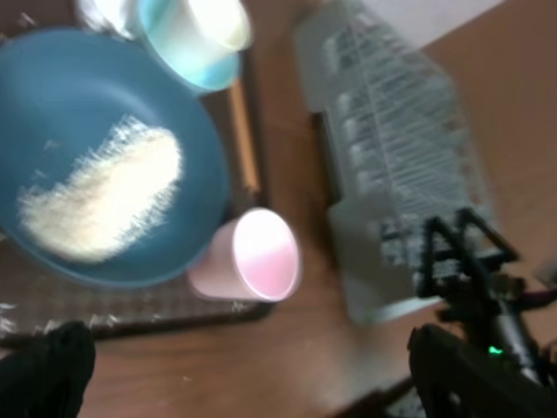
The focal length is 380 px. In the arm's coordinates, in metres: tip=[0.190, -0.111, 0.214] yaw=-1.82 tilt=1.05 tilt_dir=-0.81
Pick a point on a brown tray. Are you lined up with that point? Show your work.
Brown tray: at (14, 300)
Where the gripper would land, going straight down: (18, 347)
Gap right in the picture ≈ -0.009 m
Gap up in the picture ≈ 0.030 m
Picture right, in the arm's axes = (cos(yaw), sin(yaw)) = (cos(-1.82), sin(-1.82)) = (-0.247, -0.969)
Picture up, in the arm's axes = (-sin(yaw), cos(yaw)) = (0.969, -0.247)
Move = gap right × picture right + gap up × picture up = -0.009 × (-0.247, -0.969) + 0.030 × (0.969, -0.247) = (0.031, 0.001) m
Goal = tip + move = (0.190, -0.111) + (0.031, 0.001) = (0.221, -0.110) m
Distance to move = √(0.031² + 0.001²) = 0.031 m
Lined up (within 0.02 m)? 0.031 ≥ 0.02, so no
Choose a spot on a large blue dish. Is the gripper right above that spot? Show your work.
Large blue dish: at (56, 86)
Where the gripper would land, going straight down: (18, 347)
Gap right in the picture ≈ -0.016 m (measured in the arm's xy plane; from this camera angle, the point appears right of the landing spot)
Gap up in the picture ≈ 0.198 m
Picture right, in the arm's axes = (cos(yaw), sin(yaw)) = (cos(-1.82), sin(-1.82)) = (-0.247, -0.969)
Picture up, in the arm's axes = (-sin(yaw), cos(yaw)) = (0.969, -0.247)
Move = gap right × picture right + gap up × picture up = -0.016 × (-0.247, -0.969) + 0.198 × (0.969, -0.247) = (0.196, -0.033) m
Goal = tip + move = (0.190, -0.111) + (0.196, -0.033) = (0.386, -0.144) m
Distance to move = √(0.196² + (-0.033)²) = 0.199 m
Lined up (within 0.02 m)? 0.199 ≥ 0.02, so no
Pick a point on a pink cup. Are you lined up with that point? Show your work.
Pink cup: at (246, 268)
Where the gripper would land, going straight down: (18, 347)
Gap right in the picture ≈ 0.137 m
Gap up in the picture ≈ 0.064 m
Picture right, in the arm's axes = (cos(yaw), sin(yaw)) = (cos(-1.82), sin(-1.82)) = (-0.247, -0.969)
Picture up, in the arm's axes = (-sin(yaw), cos(yaw)) = (0.969, -0.247)
Move = gap right × picture right + gap up × picture up = 0.137 × (-0.247, -0.969) + 0.064 × (0.969, -0.247) = (0.028, -0.149) m
Goal = tip + move = (0.190, -0.111) + (0.028, -0.149) = (0.218, -0.260) m
Distance to move = √(0.028² + (-0.149)²) = 0.152 m
Lined up (within 0.02 m)? 0.152 ≥ 0.02, so no
